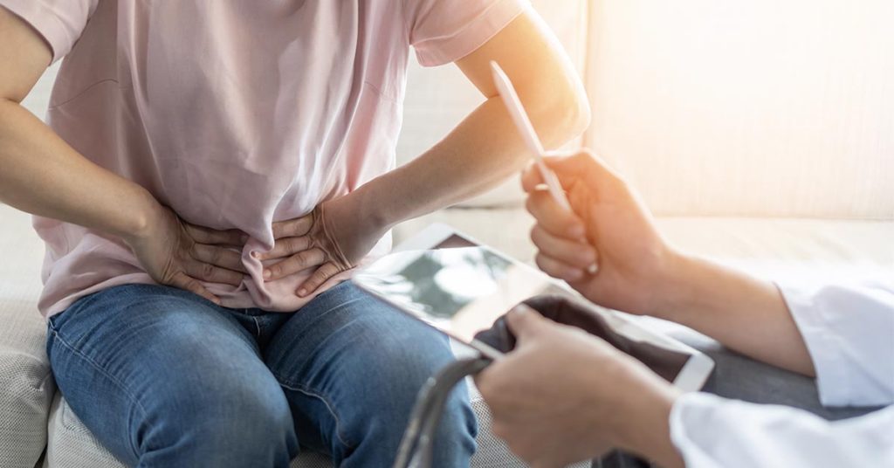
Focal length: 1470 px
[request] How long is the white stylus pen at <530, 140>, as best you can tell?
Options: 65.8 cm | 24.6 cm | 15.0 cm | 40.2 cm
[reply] 15.0 cm
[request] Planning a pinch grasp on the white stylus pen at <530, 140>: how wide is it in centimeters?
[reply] 0.8 cm
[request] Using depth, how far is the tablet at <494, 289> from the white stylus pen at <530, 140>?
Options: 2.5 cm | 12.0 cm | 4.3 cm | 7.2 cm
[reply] 12.0 cm
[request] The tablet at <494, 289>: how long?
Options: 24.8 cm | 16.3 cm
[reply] 24.8 cm
